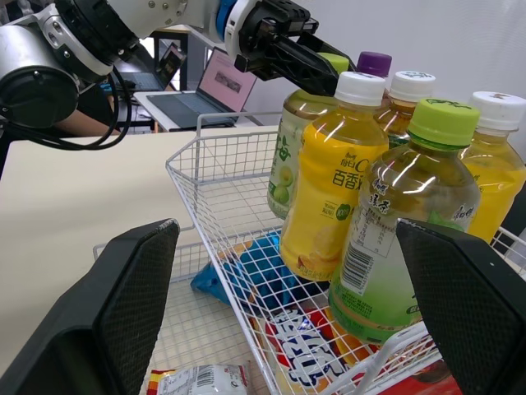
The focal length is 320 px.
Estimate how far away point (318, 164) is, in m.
0.210
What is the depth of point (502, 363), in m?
0.060
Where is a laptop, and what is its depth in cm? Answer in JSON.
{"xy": [223, 90], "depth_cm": 119.6}
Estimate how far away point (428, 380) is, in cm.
24.1
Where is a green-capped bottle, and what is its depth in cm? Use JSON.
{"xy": [421, 181], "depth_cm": 16.2}
